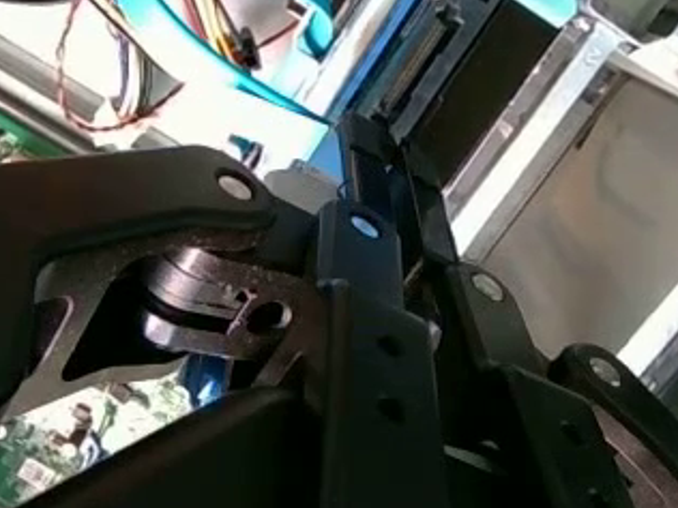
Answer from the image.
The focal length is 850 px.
Work out how far the spot at 516,121 is from the camera's viewpoint. In m, please.
0.168 m from the camera.

Who's closer to the camera, the spot at 593,217 or the spot at 3,286?
the spot at 3,286

Compute the depth of the spot at 335,361 in camera coordinates. In m, please.
About 0.090 m.

How far back from the lens is the spot at 114,50? In m, please.
Somewhere near 0.306 m.

